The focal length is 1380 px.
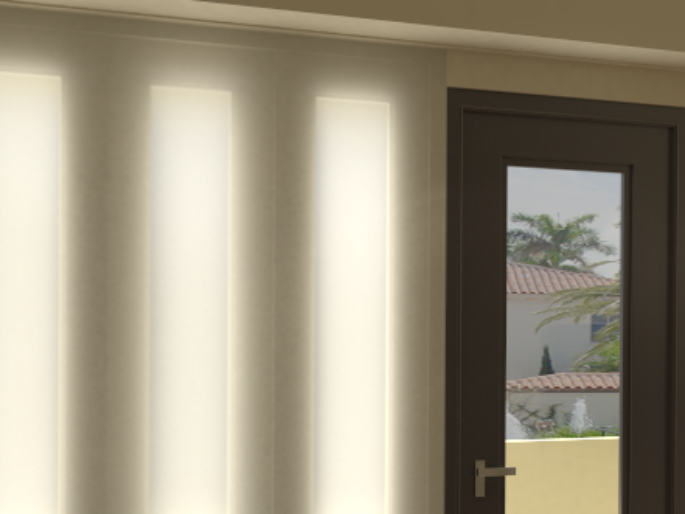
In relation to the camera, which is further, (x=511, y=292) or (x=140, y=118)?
(x=511, y=292)

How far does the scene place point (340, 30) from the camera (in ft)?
15.2

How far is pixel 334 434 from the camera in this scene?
4.66m

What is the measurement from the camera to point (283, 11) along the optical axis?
441 centimetres

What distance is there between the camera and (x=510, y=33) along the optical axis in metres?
4.64

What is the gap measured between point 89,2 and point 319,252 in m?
1.08

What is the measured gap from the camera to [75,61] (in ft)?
14.6

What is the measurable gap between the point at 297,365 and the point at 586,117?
143 cm

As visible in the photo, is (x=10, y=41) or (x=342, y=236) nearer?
(x=10, y=41)

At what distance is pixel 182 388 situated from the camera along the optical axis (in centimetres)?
450

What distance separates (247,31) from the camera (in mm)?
4638

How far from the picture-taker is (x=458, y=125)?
489 cm

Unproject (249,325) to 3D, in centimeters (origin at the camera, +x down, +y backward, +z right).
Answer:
(23, -458, -31)

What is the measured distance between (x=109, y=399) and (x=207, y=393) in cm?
32

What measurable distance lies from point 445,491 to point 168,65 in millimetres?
1724

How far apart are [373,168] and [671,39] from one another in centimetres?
115

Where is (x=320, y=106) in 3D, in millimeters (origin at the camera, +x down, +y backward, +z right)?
(-505, -4710, -70)

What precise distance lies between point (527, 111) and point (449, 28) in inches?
21.7

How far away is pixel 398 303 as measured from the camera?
188 inches

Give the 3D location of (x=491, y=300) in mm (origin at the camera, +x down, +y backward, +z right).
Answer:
(156, -4926, 536)

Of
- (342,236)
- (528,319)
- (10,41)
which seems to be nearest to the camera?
(10,41)

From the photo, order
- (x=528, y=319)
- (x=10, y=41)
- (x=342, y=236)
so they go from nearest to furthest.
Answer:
(x=10, y=41) < (x=342, y=236) < (x=528, y=319)

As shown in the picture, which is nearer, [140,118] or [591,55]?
[140,118]
